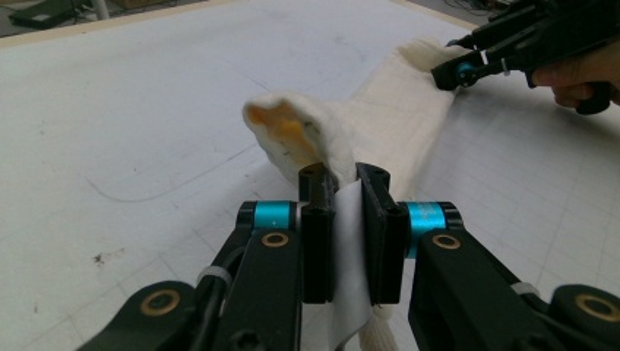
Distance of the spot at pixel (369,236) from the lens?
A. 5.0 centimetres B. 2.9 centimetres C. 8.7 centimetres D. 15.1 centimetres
C. 8.7 centimetres
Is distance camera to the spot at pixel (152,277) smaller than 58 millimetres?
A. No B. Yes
A. No
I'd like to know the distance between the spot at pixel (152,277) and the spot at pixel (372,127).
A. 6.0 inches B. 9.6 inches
A. 6.0 inches
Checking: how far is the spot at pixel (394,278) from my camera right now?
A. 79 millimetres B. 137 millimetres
A. 79 millimetres
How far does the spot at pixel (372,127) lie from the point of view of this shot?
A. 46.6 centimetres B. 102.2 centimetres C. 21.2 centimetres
C. 21.2 centimetres
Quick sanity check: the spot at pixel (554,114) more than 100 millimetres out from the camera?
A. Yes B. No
A. Yes
